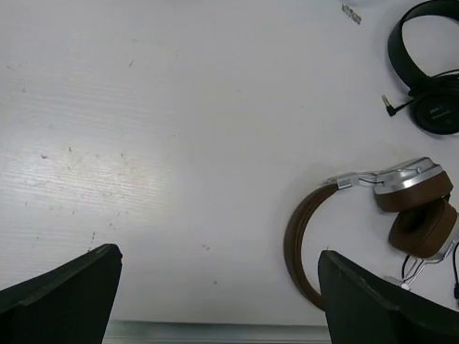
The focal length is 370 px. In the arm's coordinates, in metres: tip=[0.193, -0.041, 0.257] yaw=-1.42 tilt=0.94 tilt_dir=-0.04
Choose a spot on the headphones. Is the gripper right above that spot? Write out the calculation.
Headphones: at (453, 100)
Where the gripper would land: (168, 235)
Error right in the picture ≈ 0.316 m
Error up in the picture ≈ 0.154 m
Picture right, in the arm's axes = (cos(yaw), sin(yaw)) = (cos(-1.42), sin(-1.42)) = (0.150, -0.989)
Picture up, in the arm's axes = (-sin(yaw), cos(yaw)) = (0.989, 0.150)
Move = error right × picture right + error up × picture up = 0.316 × (0.150, -0.989) + 0.154 × (0.989, 0.150) = (0.200, -0.289) m
New position = tip + move = (0.193, -0.041) + (0.200, -0.289) = (0.393, -0.330) m
Length of the move = √(0.200² + (-0.289)²) = 0.351 m
Lined up (within 0.02 m)? 0.351 ≥ 0.02, so no
